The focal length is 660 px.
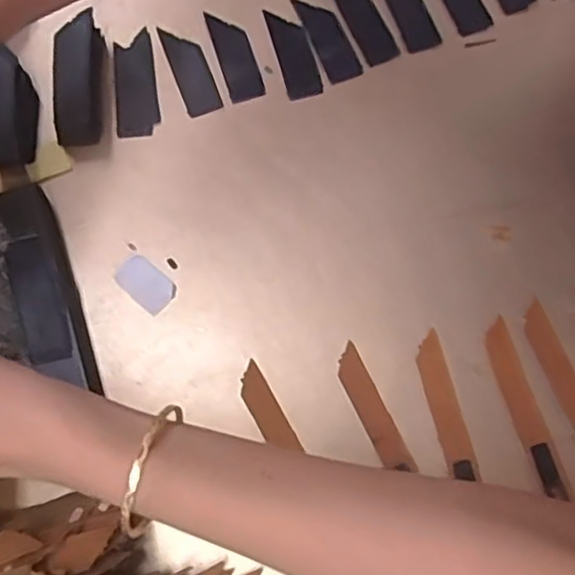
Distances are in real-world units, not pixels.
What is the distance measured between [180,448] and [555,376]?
23.7 cm

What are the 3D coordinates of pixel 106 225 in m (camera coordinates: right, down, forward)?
(-0.110, -0.037, 0.400)

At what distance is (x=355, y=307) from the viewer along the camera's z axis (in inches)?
15.16

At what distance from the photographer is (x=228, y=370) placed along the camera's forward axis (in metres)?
0.384

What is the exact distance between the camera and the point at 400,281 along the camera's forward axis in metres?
0.388

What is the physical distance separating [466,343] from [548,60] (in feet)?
0.632

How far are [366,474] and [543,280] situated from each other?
0.197m

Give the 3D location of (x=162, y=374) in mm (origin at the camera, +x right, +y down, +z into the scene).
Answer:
(-73, 51, 384)

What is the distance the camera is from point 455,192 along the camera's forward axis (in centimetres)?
40.0

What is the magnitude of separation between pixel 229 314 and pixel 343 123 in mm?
138

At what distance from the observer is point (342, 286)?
0.387 meters

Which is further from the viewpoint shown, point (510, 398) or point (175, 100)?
point (175, 100)

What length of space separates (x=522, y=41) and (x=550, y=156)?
8.1 centimetres

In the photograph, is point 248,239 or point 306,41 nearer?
point 248,239

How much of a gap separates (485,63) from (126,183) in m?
0.239

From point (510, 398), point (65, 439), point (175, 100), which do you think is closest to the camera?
point (65, 439)

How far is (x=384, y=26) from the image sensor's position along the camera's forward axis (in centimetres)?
43.4

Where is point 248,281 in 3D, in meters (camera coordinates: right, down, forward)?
(-0.023, -0.004, 0.388)

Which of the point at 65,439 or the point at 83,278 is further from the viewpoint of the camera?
the point at 83,278

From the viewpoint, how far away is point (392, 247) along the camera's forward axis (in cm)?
39.3

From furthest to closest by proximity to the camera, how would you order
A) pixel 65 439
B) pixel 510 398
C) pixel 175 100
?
pixel 175 100 > pixel 510 398 > pixel 65 439

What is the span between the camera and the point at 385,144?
0.406 meters

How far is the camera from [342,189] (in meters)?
0.399
